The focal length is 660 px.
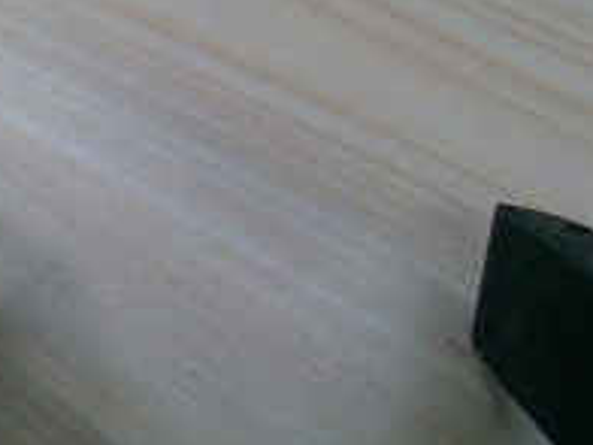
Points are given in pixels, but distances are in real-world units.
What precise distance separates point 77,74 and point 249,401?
0.223 feet

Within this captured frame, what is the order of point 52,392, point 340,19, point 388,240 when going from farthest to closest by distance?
1. point 340,19
2. point 388,240
3. point 52,392

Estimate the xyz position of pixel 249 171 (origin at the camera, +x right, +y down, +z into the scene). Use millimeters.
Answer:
(-9, -9, 118)

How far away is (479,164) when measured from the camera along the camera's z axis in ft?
0.419

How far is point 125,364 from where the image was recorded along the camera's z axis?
99 millimetres

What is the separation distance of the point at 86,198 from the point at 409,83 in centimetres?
6.7

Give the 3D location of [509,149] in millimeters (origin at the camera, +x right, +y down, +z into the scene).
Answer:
(38, -14, 131)

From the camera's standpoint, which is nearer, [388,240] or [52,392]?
[52,392]

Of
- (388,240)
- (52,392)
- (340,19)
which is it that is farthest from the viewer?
(340,19)

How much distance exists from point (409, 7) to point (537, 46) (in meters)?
0.026

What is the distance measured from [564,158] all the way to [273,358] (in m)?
0.067

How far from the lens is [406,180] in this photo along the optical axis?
0.406 feet

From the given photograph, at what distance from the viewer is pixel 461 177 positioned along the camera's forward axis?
0.126 meters

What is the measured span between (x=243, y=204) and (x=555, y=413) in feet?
0.182

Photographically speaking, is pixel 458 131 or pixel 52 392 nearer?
pixel 52 392

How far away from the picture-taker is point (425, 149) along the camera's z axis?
0.127 meters

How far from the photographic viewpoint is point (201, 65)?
0.127 metres

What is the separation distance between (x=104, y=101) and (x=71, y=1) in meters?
0.027

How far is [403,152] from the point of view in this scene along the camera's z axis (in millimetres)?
126

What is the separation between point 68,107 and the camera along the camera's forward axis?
117mm

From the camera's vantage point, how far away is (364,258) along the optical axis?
0.377 feet

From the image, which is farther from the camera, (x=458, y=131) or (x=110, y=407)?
(x=458, y=131)

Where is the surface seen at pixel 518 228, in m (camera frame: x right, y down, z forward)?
(0.026, 0.001, 0.087)
